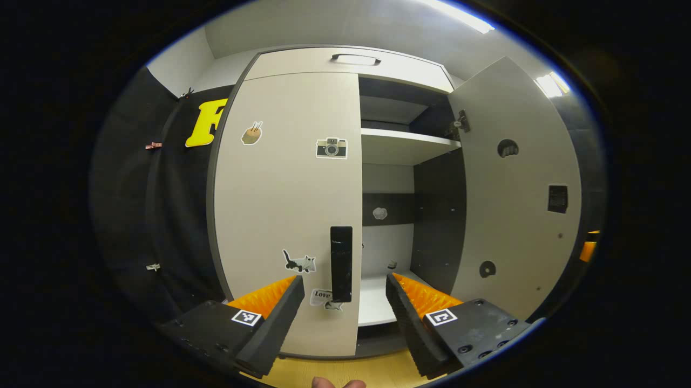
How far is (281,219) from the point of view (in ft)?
0.818

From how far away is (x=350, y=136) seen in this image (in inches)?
10.54

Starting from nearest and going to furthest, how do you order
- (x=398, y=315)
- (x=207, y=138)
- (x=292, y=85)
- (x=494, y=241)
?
(x=398, y=315)
(x=494, y=241)
(x=292, y=85)
(x=207, y=138)

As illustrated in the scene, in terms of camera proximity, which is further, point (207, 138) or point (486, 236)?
point (207, 138)

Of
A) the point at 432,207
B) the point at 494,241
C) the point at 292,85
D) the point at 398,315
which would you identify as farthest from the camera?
the point at 432,207

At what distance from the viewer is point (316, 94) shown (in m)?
0.261

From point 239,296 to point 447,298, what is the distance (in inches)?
13.43

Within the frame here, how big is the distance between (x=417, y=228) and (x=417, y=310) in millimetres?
529

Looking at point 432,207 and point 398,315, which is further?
point 432,207

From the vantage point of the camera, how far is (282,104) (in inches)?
9.89

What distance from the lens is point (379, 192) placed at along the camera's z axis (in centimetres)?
59.7

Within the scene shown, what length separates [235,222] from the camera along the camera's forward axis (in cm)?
23.6

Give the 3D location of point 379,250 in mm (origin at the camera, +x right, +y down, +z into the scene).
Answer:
(107, 217, 595)

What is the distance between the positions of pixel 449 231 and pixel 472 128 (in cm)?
28.5

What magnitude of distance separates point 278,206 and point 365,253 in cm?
43.3

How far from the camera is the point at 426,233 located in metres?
0.505

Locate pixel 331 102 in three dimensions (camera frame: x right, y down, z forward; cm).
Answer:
(-3.1, -18.9, 26.5)

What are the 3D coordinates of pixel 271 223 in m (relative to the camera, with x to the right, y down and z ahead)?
(-0.118, 0.046, 0.247)

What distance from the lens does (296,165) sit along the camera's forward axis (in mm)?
254

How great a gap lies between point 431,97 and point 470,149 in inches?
7.65

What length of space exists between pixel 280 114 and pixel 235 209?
0.195 meters

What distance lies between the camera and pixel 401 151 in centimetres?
42.1

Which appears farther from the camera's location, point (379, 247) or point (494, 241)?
point (379, 247)
